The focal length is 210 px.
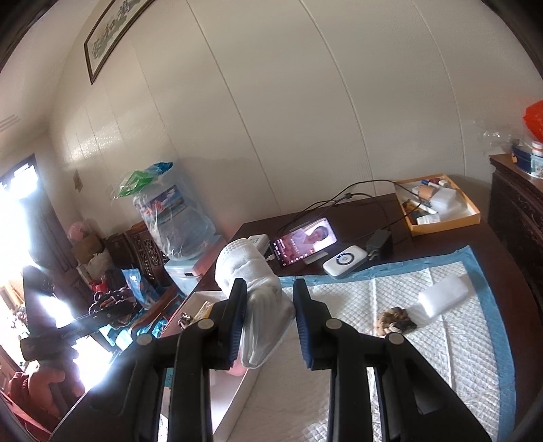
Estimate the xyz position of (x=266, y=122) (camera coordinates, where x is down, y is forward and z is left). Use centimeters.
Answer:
(-38.5, 68.7, 1.0)

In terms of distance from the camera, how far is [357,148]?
627 millimetres

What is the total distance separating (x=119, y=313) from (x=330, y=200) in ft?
2.390

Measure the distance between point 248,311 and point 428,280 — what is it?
1.211ft

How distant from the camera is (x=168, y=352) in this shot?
6.3cm

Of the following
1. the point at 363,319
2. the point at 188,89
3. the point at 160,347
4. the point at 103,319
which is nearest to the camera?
the point at 160,347

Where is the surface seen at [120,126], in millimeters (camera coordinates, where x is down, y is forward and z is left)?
(-623, 912, 899)

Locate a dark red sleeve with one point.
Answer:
[20, 390]

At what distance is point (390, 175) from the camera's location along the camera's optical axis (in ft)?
2.071

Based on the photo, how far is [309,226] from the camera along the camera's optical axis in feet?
1.692

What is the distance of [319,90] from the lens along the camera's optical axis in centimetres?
56.3

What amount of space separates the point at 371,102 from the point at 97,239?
2.667m

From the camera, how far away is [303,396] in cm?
23.0

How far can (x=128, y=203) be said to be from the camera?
126.4cm

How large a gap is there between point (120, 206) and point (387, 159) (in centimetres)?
172.4

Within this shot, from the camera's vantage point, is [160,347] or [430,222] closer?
[160,347]

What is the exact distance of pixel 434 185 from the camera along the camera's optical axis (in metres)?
0.495

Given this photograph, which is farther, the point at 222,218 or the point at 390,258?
the point at 222,218
